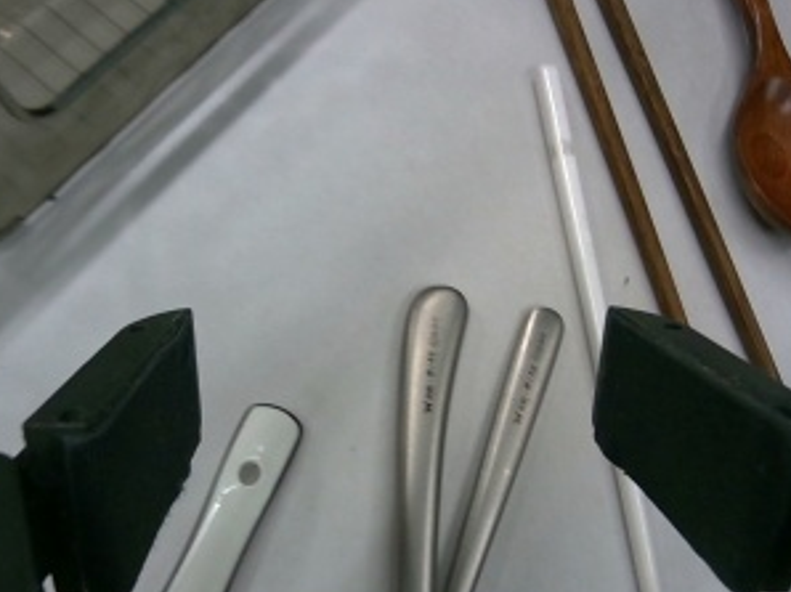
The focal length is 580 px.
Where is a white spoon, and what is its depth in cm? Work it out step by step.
Position in the image: (229, 516)
Edges: (202, 507), (252, 531)
Size in pixels = √((252 - 202)² + (531 - 507)²) = 55 px
Physical size ≈ 1.5 cm
Depth = focal length · physical size / size in pixels = 580 · 1.5 / 55 = 15.8 cm
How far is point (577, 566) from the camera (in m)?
0.167
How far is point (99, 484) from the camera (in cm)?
6.5
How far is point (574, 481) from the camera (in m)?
0.173
